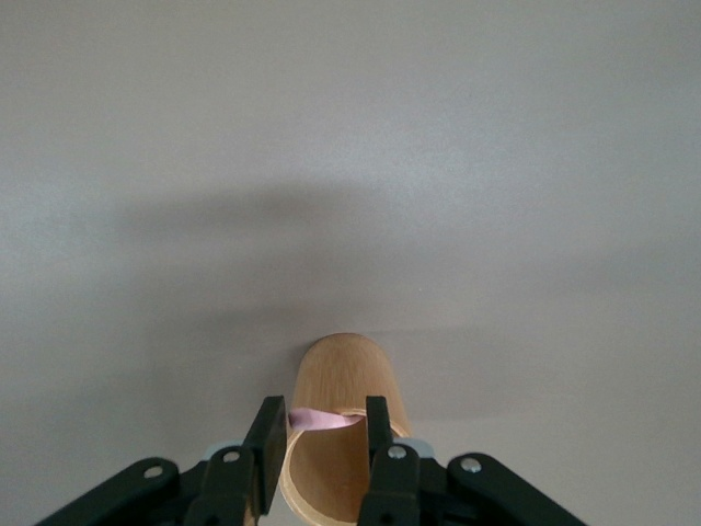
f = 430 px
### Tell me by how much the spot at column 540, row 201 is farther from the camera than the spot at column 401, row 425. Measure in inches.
3.4 in

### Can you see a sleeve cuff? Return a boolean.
false

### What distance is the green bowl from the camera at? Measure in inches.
not in frame

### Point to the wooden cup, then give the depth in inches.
column 343, row 372, 11.3 in

